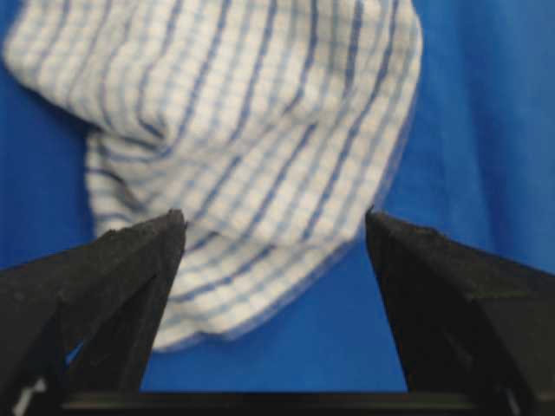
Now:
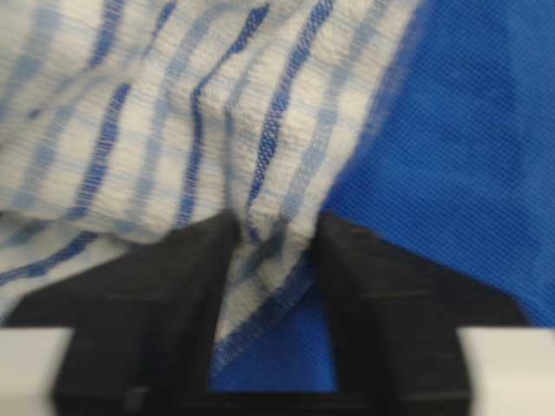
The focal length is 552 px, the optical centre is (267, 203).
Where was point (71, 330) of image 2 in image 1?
on the gripper
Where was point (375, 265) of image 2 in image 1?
on the gripper
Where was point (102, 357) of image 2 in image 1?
on the gripper
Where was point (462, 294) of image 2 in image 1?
on the gripper
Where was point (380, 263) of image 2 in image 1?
on the gripper
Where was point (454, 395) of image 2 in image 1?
on the gripper
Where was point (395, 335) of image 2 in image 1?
on the gripper
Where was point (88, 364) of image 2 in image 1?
on the gripper
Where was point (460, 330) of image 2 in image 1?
on the gripper
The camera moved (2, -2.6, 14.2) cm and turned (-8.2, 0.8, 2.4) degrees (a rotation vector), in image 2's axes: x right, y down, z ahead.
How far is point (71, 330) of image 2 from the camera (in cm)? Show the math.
In image 1: it moves with the camera, so can't triangulate
Estimated depth ≈ 8.3 cm
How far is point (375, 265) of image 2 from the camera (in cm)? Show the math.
In image 1: it moves with the camera, so can't triangulate
Estimated depth ≈ 11.0 cm
